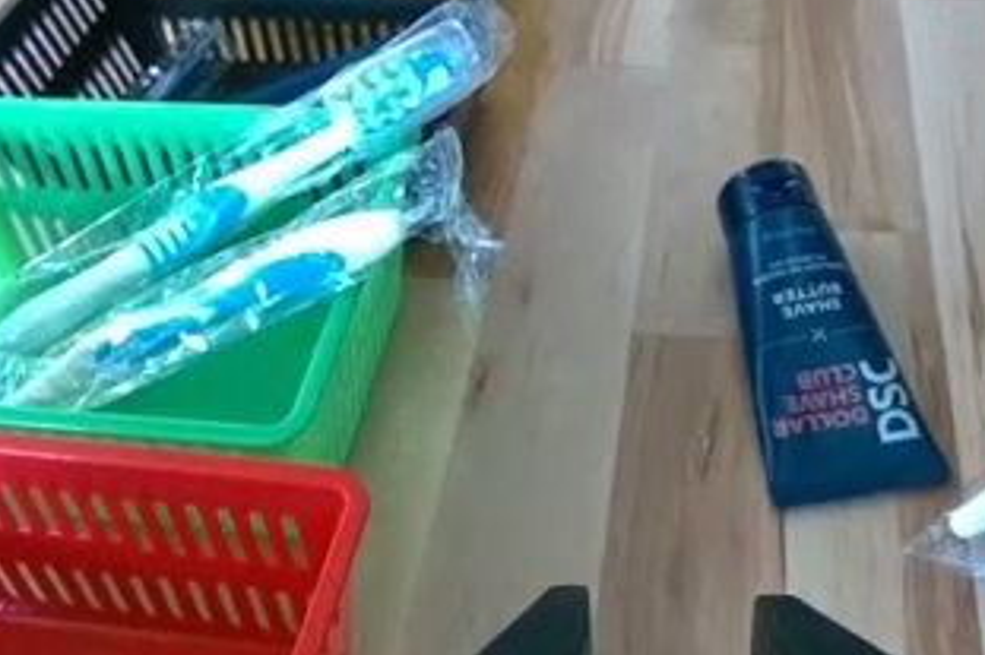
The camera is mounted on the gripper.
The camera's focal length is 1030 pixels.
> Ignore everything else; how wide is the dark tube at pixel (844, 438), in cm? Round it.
4 cm
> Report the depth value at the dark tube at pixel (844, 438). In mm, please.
259 mm
